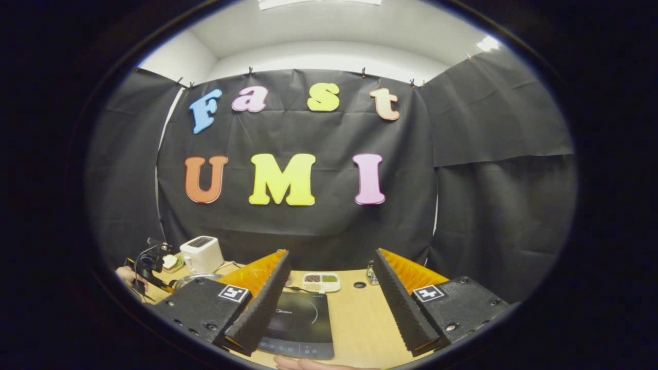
the spot at <443, 287> vs the spot at <415, 140> nearer: The spot at <443, 287>.
larger camera distance the spot at <346, 282> or the spot at <410, 250>: The spot at <410, 250>.
distance camera to the spot at <205, 164>: 0.75 m.
straight-line distance the spot at <410, 250> to the spot at <283, 216>: 0.78 m.
